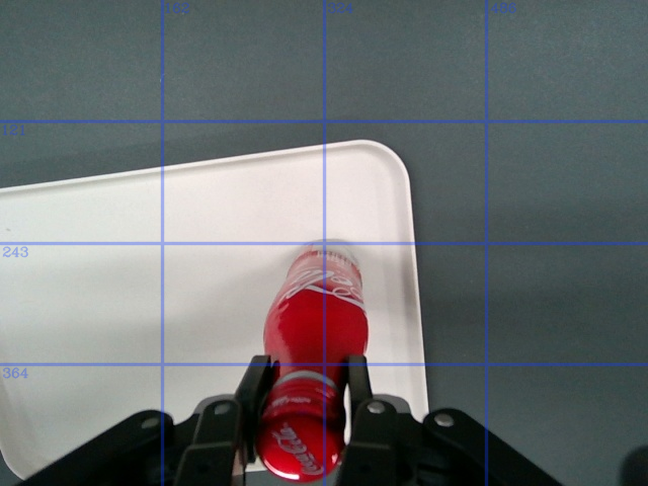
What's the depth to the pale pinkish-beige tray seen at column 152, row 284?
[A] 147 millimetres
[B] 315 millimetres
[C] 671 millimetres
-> [B]
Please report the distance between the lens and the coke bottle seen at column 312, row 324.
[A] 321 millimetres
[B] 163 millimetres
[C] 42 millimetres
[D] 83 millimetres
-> [B]
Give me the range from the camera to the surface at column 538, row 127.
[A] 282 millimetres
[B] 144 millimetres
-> [A]
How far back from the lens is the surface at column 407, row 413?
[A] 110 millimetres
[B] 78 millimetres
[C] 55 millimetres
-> [A]
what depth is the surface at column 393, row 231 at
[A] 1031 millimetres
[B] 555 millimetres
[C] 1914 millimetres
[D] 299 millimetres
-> [D]
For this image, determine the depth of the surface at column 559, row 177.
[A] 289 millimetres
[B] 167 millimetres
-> [A]
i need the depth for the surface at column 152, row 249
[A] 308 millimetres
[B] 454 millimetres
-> [A]
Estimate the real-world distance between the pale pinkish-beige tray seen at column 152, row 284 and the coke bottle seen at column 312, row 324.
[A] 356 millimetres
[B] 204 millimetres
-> [B]
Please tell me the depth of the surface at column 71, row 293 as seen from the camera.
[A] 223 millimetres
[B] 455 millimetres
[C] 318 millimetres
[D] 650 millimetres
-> [C]
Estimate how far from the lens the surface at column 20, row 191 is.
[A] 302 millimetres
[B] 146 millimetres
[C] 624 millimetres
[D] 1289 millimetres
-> [A]
